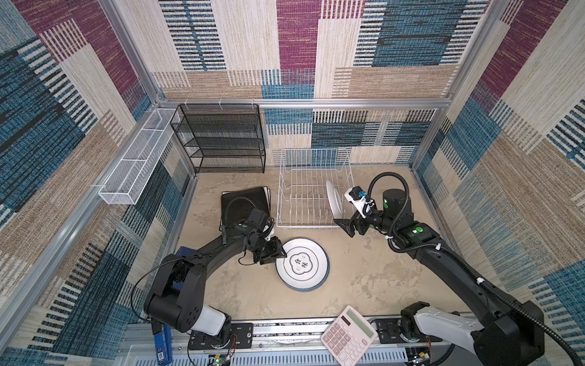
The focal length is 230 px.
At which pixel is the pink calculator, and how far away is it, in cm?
(351, 340), 72.1 cm
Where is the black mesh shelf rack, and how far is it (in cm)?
(207, 134), 110.7 cm
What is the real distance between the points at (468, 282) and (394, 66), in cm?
76.9
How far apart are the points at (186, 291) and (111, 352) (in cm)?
54.2
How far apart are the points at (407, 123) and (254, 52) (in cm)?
73.5
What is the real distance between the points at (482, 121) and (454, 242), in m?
0.489
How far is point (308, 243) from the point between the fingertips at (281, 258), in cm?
12.3
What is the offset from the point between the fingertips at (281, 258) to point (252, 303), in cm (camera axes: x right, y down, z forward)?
-9.9, 14.5, -5.0
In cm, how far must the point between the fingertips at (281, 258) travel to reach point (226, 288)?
22.8
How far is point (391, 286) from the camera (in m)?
0.849
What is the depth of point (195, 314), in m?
0.464
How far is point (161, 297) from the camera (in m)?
0.443
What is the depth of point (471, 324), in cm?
50.3
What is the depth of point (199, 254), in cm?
50.2
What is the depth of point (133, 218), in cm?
81.5
